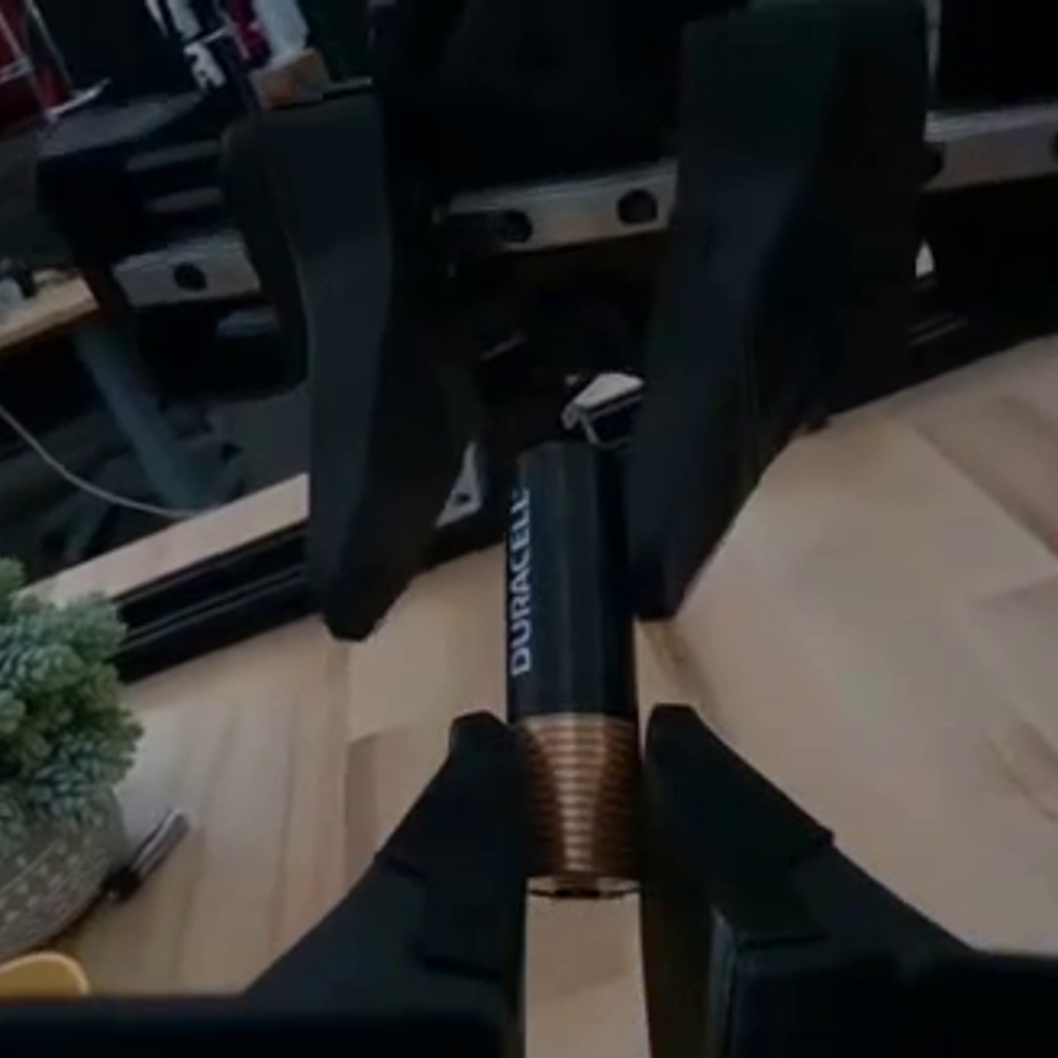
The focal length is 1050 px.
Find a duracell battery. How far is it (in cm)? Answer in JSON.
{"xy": [569, 659], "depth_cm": 10.5}
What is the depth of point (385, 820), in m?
0.40
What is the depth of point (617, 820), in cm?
8.0
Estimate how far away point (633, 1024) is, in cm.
7.7
